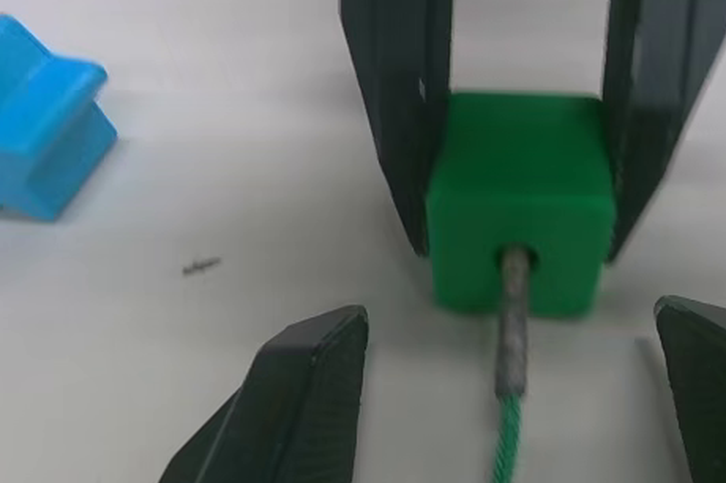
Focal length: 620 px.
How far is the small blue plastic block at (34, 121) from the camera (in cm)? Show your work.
Physical size ≈ 3.7 cm
Edge pixels: (34, 38), (34, 217)
Size in pixels = 217 − 38 = 179 px
Distance = focal length × physical size / size in pixels = 620 × 3.7 / 179 = 12.8 cm
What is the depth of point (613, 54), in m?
0.097
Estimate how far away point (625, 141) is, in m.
0.092
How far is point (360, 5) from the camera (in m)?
0.091
